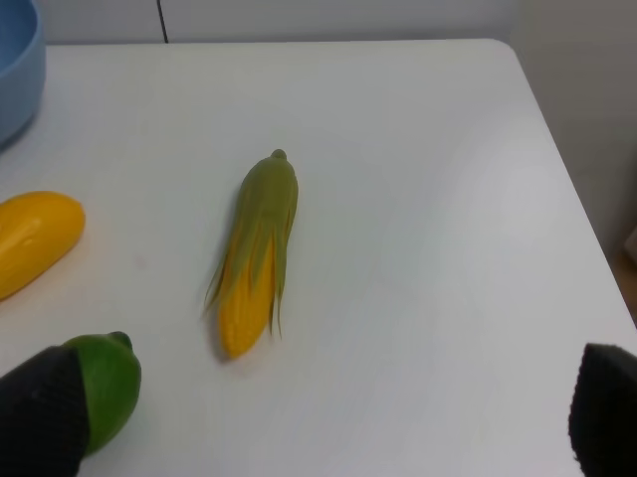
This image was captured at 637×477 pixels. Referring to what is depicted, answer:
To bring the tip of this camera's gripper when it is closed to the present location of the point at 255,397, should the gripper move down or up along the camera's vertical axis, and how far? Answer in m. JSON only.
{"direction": "down", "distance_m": 0.075}

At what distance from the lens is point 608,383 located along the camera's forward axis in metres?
0.108

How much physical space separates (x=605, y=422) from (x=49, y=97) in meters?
0.618

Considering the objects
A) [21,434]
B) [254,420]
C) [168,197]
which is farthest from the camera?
[168,197]

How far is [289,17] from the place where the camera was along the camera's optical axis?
661 millimetres

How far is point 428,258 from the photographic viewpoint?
0.487 m

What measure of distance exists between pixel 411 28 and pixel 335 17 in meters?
0.090

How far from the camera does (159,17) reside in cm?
64.4

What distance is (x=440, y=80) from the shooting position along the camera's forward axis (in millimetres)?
639

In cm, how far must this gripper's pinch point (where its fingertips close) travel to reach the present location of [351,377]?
30.8

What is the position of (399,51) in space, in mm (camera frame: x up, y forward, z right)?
(214, 672, 93)

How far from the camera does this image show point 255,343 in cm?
43.6

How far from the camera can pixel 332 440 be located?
1.286 feet

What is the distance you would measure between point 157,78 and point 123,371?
0.368 meters

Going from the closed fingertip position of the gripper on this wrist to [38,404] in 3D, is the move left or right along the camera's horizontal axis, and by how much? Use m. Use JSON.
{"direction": "left", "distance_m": 0.050}

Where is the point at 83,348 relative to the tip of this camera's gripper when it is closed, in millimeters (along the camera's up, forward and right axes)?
(-34, 247, -146)

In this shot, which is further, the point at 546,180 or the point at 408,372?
the point at 546,180

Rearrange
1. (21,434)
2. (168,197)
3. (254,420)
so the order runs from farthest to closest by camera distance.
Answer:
(168,197) > (254,420) > (21,434)

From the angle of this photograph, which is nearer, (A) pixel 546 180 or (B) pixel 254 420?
(B) pixel 254 420

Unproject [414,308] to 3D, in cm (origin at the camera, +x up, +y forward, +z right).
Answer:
(-5.0, 45.7, 7.5)

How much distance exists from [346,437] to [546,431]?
0.431 ft

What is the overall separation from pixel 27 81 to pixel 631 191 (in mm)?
916

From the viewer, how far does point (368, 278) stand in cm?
47.4

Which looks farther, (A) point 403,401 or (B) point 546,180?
(B) point 546,180

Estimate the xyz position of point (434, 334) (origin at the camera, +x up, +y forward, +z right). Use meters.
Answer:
(-0.068, 0.443, 0.087)

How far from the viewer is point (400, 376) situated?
421 millimetres

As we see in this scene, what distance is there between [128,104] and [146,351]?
11.17 inches
